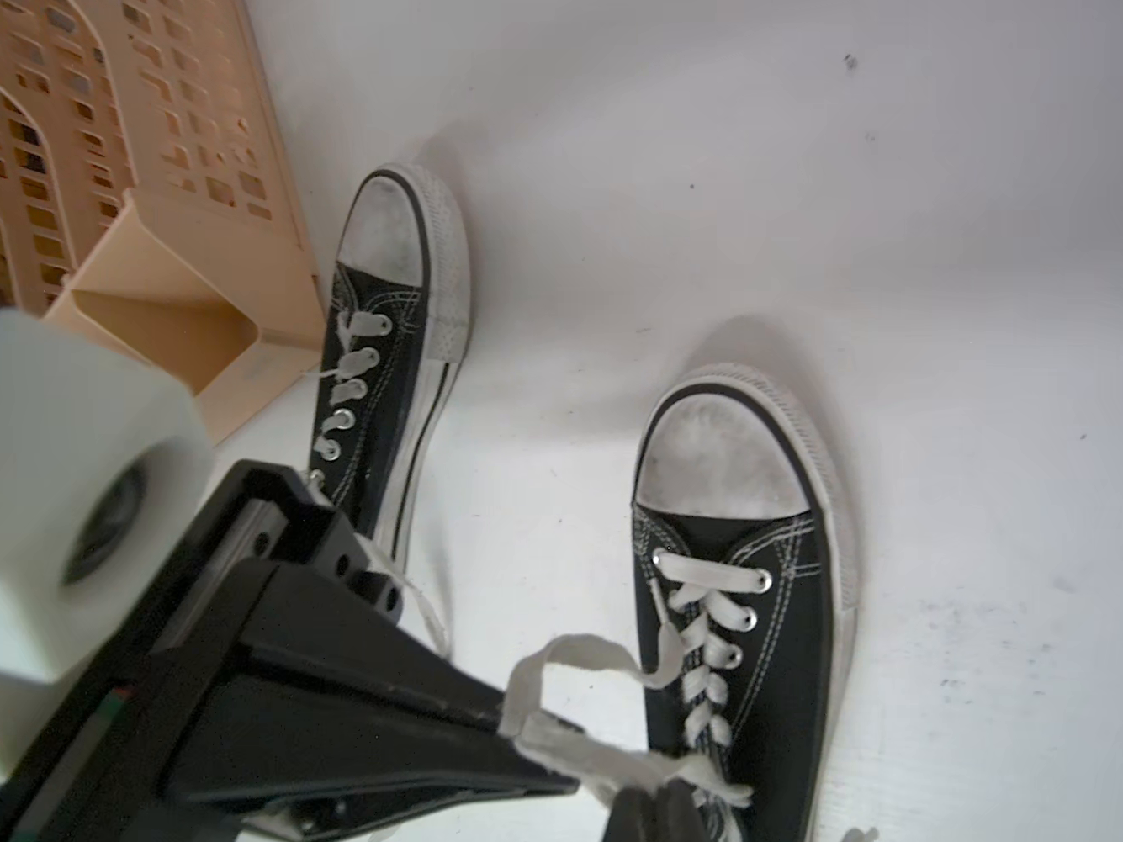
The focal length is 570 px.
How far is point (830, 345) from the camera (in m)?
0.23
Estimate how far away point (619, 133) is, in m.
0.26
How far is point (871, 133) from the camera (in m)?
0.22
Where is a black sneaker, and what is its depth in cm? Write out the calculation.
Position in the image: (739, 515)
Edge pixels: (640, 638), (854, 623)
Apparent size = √((854 − 640)² + (638 − 623)²) = 215 px
Physical size ≈ 8.3 cm
Distance = focal length × physical size ÷ apparent size = 570 × 8.3 ÷ 215 = 22.0 cm
